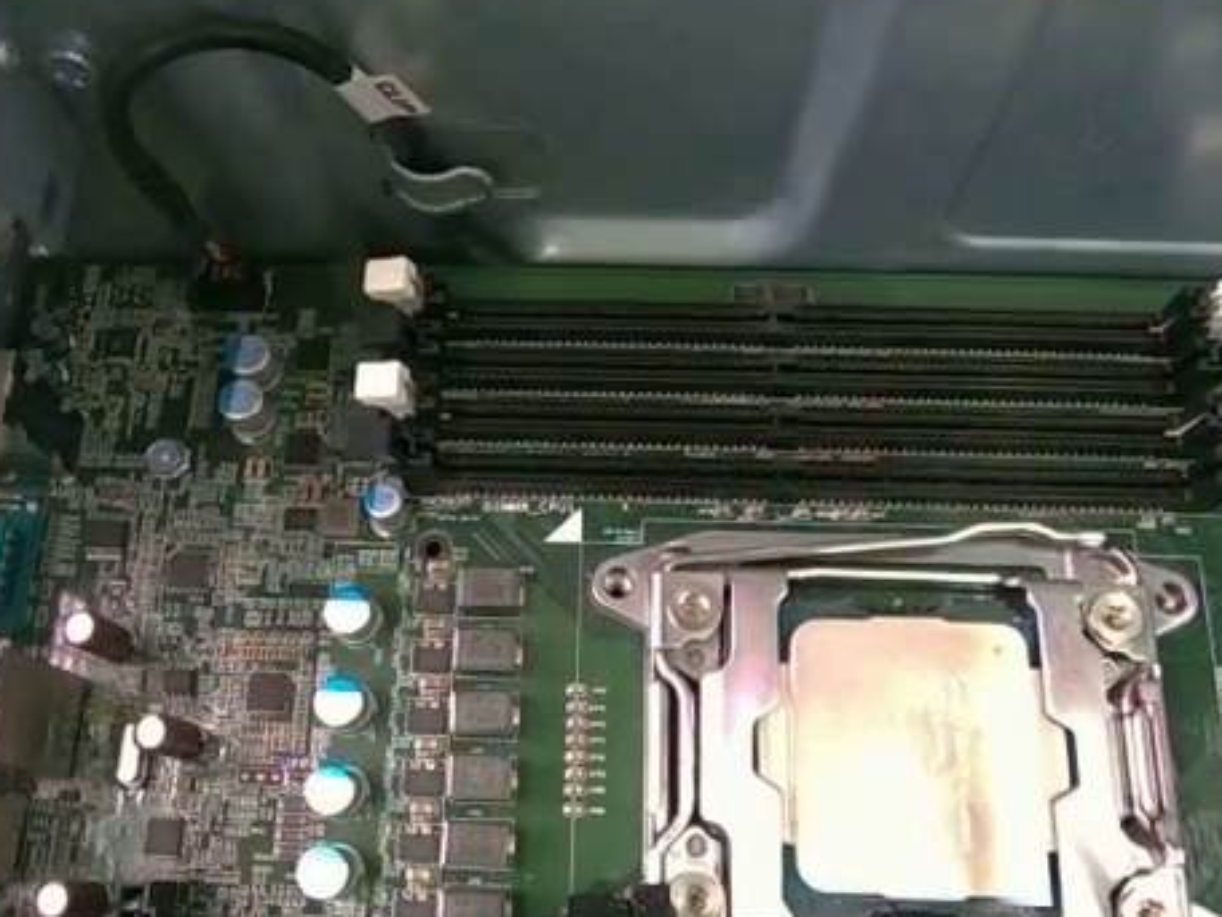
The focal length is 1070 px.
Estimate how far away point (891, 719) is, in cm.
16.7
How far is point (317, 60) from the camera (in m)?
0.155
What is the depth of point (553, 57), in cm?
15.8
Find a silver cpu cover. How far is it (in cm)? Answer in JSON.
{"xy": [912, 803], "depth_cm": 16.3}
